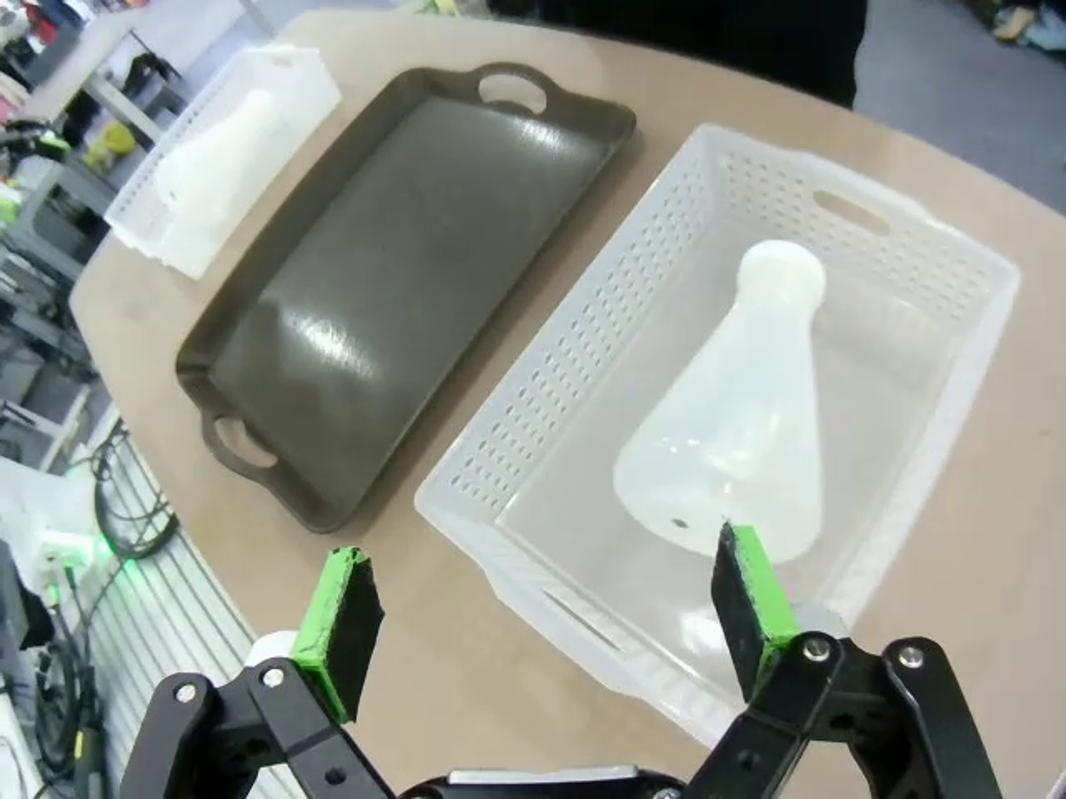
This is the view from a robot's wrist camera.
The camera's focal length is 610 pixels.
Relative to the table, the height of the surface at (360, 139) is 0.017m.
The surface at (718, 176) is 0.039m above the table.
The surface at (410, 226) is 0.000m above the table.
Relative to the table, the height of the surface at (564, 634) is 0.075m.
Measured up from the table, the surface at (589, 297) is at 0.064m.
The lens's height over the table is 0.345m.
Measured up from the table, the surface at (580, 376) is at 0.023m.
